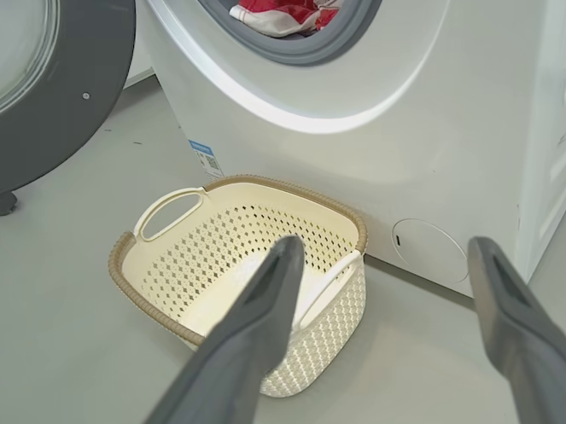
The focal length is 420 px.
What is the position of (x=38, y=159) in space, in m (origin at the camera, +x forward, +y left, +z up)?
(0.590, 0.295, 0.062)

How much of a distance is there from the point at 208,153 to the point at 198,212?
0.16m

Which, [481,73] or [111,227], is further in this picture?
[111,227]

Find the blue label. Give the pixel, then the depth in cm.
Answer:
(203, 150), 78.8 cm

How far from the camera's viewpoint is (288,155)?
24.63 inches

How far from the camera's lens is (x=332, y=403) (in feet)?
1.67

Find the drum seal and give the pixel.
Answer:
(300, 49)

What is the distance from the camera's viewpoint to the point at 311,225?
0.64m

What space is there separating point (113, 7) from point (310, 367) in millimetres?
504

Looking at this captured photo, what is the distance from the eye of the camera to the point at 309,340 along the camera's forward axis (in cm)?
45.8

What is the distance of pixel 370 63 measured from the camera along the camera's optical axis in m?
0.45

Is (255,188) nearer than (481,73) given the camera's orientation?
No

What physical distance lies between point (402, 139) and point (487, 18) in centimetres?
15.9

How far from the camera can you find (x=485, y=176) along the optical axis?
41.2 cm

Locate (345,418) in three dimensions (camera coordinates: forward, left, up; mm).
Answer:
(489, -72, -248)

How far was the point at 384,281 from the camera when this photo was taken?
0.65 metres

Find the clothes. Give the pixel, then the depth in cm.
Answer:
[279,2], 58.9 cm

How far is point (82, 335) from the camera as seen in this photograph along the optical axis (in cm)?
71.6

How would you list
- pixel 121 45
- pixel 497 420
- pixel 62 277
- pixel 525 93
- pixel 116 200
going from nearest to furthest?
pixel 525 93 < pixel 497 420 < pixel 121 45 < pixel 62 277 < pixel 116 200

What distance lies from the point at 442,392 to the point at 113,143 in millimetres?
1098
